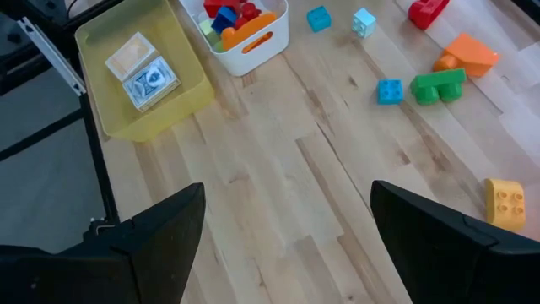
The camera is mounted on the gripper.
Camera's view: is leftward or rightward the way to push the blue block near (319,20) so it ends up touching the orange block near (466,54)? rightward
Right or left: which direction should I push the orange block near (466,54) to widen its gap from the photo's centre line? right
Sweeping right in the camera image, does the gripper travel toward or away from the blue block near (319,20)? toward
